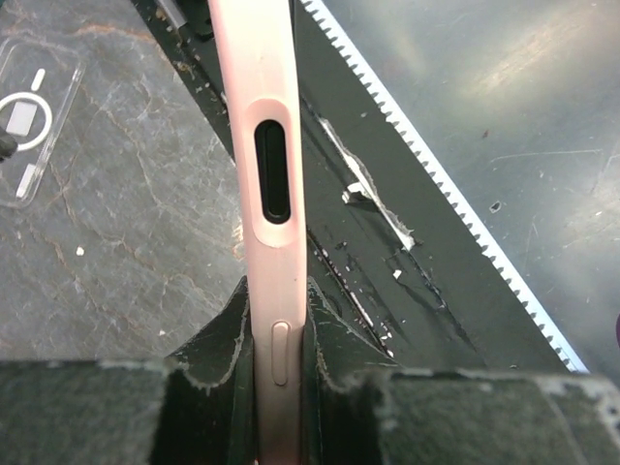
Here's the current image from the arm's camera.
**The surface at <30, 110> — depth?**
The surface at <30, 110> sits about 358 mm away.

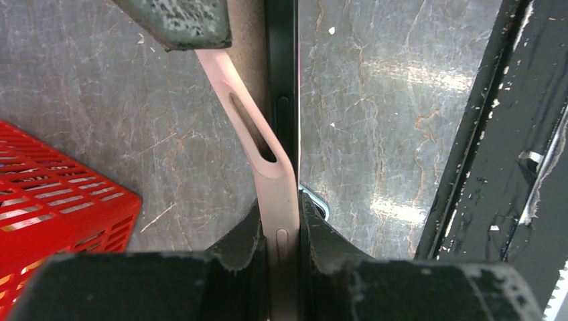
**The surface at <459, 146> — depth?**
The surface at <459, 146> sits about 296 mm away.

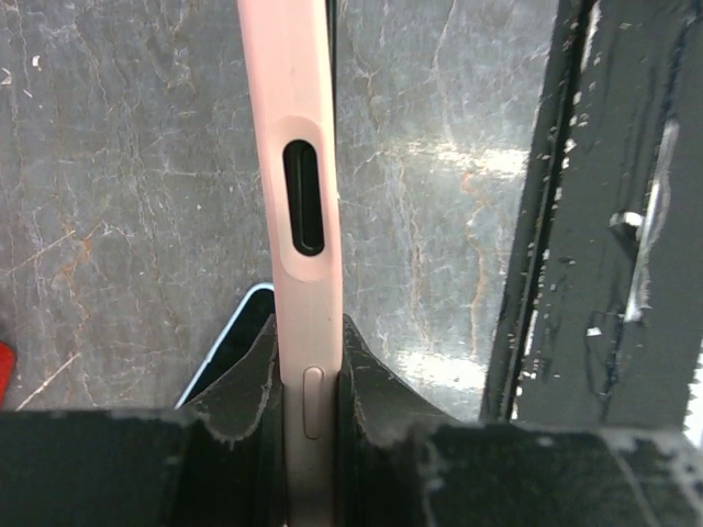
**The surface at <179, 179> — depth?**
The surface at <179, 179> sits about 325 mm away.

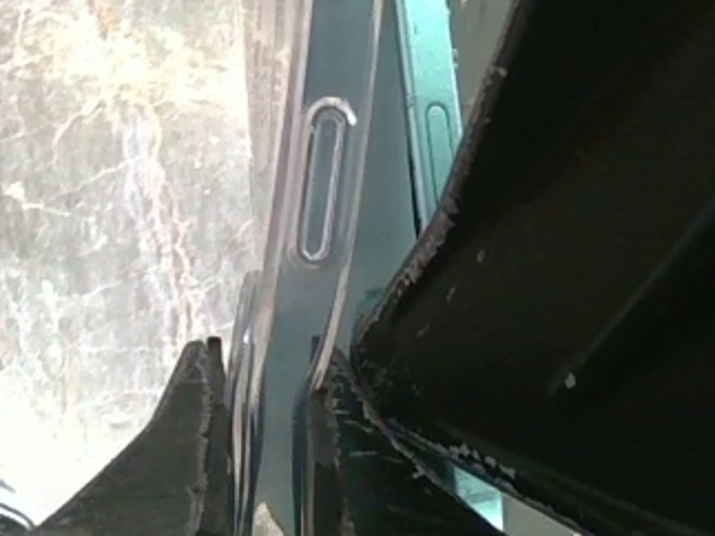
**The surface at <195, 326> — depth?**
The surface at <195, 326> sits about 306 mm away.

